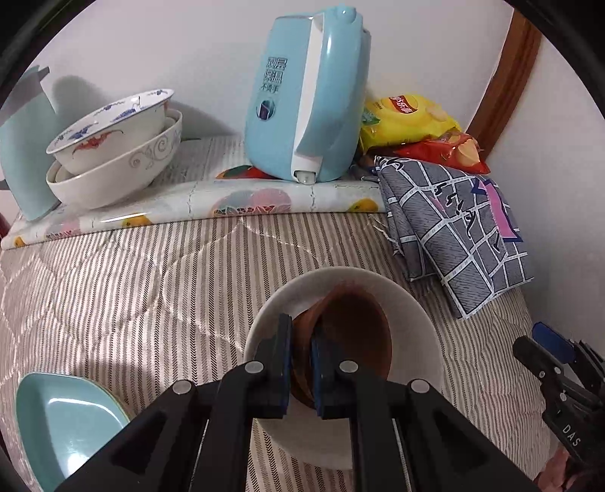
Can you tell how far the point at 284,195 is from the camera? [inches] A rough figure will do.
approx. 9in

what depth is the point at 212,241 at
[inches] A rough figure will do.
approx. 8in

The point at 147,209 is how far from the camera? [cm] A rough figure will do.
approx. 19cm

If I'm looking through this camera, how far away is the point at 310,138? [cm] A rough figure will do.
approx. 18cm

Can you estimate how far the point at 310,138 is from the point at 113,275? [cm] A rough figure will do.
approx. 22cm

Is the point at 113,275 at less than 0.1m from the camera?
no

